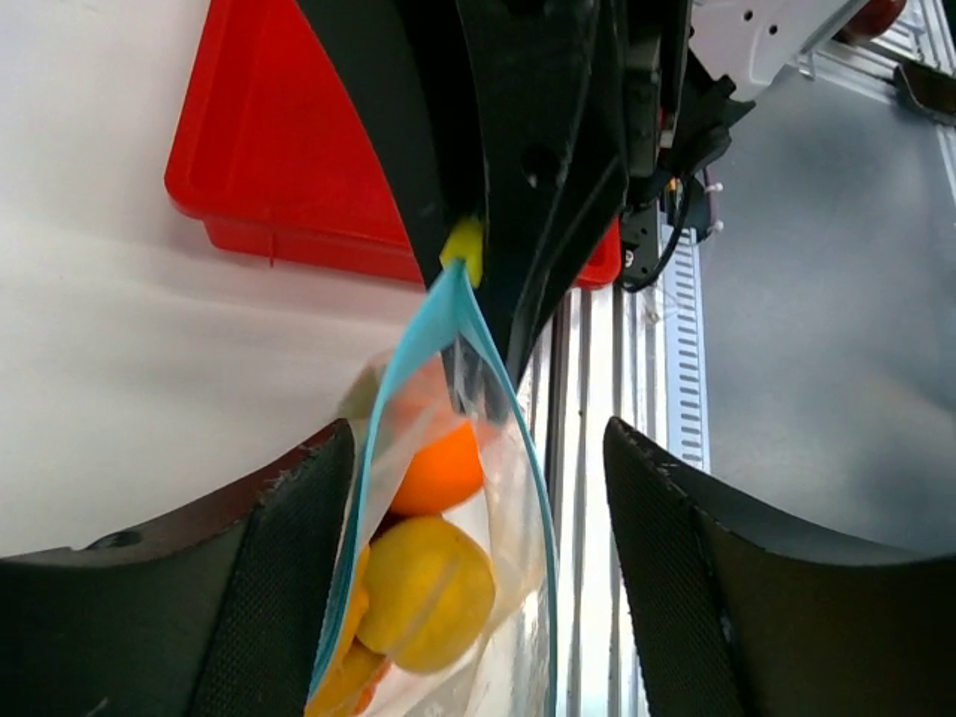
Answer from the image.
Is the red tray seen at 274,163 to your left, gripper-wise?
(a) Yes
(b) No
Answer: (a) Yes
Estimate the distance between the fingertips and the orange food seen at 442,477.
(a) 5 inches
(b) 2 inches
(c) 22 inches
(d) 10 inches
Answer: (a) 5 inches
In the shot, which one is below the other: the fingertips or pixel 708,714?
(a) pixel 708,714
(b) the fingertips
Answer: (a) pixel 708,714
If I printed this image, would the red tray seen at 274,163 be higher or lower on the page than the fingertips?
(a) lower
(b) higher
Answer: (b) higher
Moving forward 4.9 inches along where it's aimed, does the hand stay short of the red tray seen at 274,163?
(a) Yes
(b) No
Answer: (a) Yes
